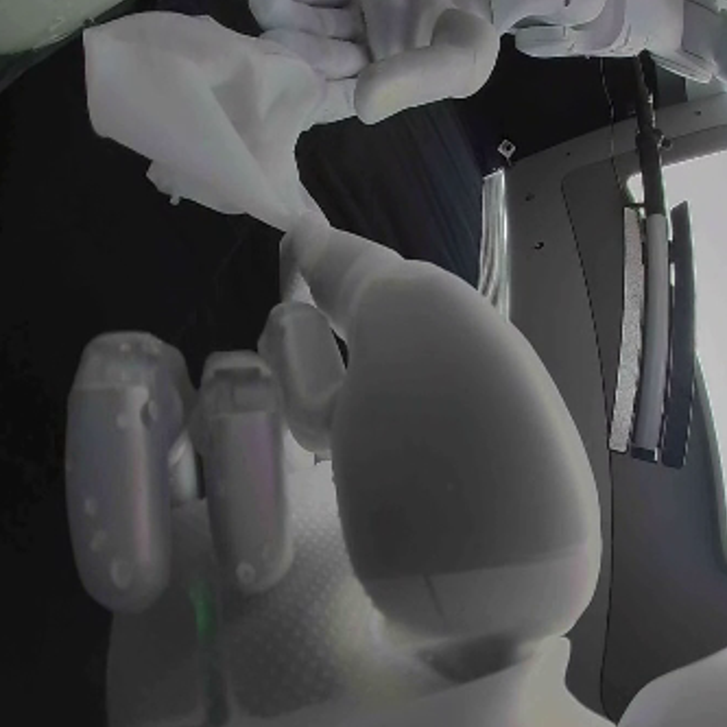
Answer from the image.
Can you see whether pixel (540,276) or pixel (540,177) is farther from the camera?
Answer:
Given pixel (540,276) and pixel (540,177), the farther one from the lens is pixel (540,177).
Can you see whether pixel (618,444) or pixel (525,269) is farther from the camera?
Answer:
Given pixel (618,444) and pixel (525,269), the farther one from the lens is pixel (525,269).
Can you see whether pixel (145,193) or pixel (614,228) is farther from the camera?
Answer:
Given pixel (145,193) and pixel (614,228), the farther one from the lens is pixel (614,228).
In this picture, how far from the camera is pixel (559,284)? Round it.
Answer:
From where the picture was taken, pixel (559,284) is about 187 centimeters away.
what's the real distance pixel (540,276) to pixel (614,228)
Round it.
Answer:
In the real scene, pixel (540,276) and pixel (614,228) are separated by 71 centimeters, point to point.
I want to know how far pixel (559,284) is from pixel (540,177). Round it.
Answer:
The vector from pixel (559,284) to pixel (540,177) has a length of 129 centimeters.
